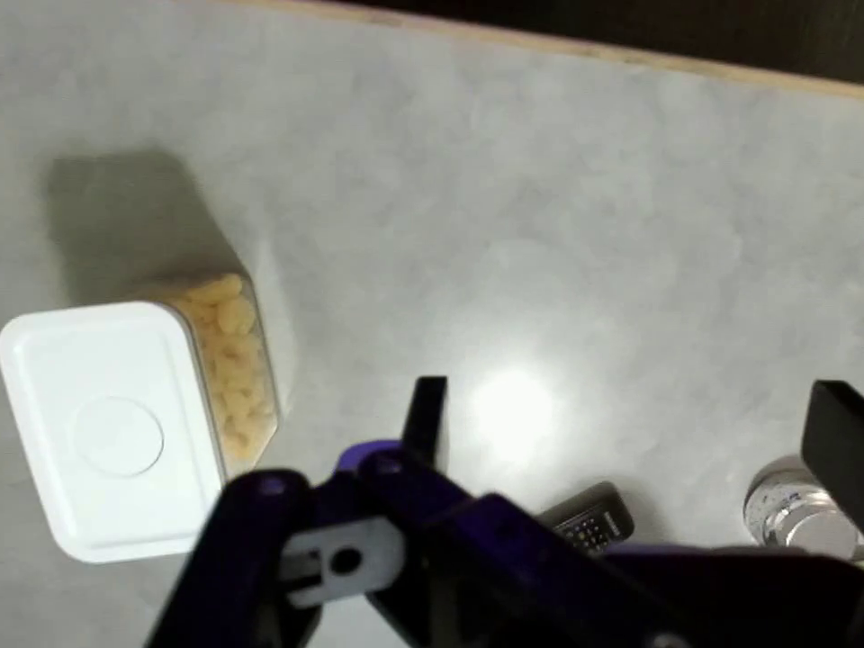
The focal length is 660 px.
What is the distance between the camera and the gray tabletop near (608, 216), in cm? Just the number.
53.4
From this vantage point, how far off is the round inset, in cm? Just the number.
38.6
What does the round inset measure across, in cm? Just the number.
5.1
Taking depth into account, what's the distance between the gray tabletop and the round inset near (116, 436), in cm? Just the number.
37.6
